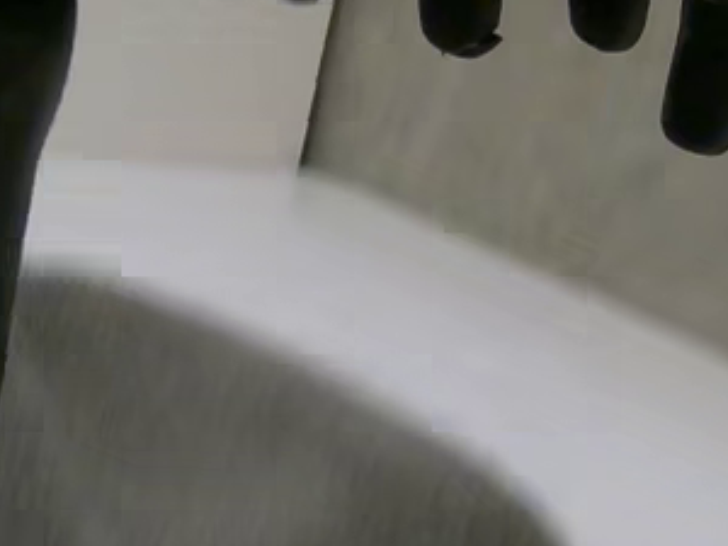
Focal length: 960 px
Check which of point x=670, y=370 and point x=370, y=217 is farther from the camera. point x=370, y=217
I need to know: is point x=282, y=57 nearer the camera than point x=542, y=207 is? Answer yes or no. No
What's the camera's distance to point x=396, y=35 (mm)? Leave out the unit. 888
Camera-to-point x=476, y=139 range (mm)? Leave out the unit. 827
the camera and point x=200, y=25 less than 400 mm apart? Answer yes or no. No
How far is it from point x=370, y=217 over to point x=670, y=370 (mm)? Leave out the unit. 314
